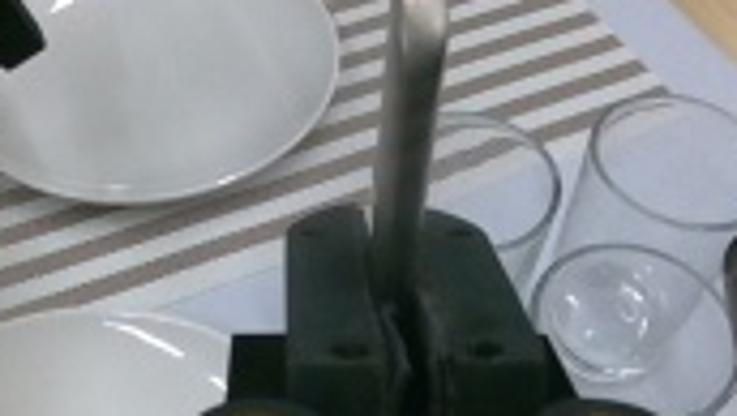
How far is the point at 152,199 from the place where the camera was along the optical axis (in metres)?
0.42

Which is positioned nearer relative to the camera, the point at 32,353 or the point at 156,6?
the point at 32,353

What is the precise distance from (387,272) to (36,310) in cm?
33.7

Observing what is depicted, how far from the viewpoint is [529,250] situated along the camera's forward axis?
0.985 feet

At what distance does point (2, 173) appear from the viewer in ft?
1.46

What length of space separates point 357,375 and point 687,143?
0.982ft

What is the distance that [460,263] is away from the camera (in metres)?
0.10

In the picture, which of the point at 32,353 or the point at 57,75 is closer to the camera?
the point at 32,353

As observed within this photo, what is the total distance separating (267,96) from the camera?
48.5cm

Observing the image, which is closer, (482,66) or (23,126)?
(23,126)

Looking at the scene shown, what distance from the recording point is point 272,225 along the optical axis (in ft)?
1.43

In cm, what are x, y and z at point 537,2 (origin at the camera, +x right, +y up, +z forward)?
(9.7, 11.9, 55.2)

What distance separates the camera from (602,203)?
32.2 cm

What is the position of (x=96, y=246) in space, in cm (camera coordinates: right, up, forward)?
(-12.6, -1.8, 42.1)

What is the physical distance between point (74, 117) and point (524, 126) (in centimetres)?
23.1

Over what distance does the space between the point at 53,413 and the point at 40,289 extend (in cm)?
6.9

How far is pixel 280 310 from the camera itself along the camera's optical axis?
1.327 ft
